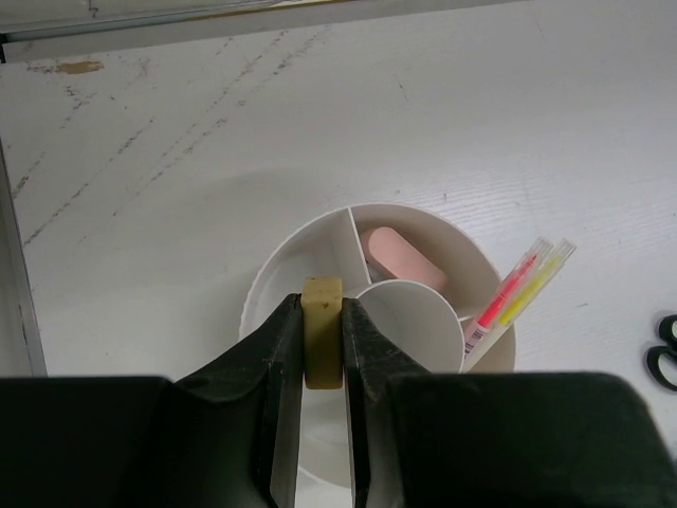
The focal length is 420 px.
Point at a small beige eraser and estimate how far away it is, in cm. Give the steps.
Location: (323, 291)
Opposite edges: (321, 277), (321, 388)
Size in the image = 388 - 277 = 111 px
Physical size: about 3.7 cm
Distance from the camera = focal length * physical size / size in the image = 420 * 3.7 / 111 = 14.0 cm
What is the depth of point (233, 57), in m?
0.315
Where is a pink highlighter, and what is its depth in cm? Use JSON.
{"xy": [391, 254], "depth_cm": 24.5}
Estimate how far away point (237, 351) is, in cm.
9.4
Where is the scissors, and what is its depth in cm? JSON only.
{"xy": [652, 365], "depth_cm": 33.8}
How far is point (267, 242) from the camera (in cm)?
30.2
